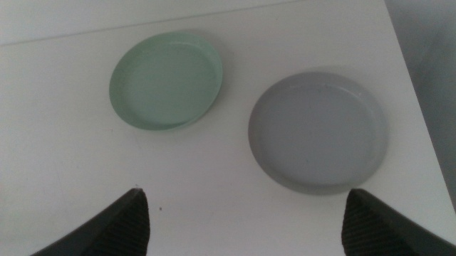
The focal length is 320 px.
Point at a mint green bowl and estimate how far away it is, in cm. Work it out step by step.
Position in the image: (166, 81)
Endpoints: (109, 95), (222, 67)
Size in pixels = sqrt((222 - 109)^2 + (95 - 67)^2) = 116 px
Actual size ≈ 19.2 cm
Depth = focal length * actual size / size in pixels = 320 * 19.2 / 116 = 53.0 cm
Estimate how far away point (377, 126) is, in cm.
45.0
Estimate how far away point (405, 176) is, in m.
0.415
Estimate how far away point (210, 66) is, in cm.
55.2
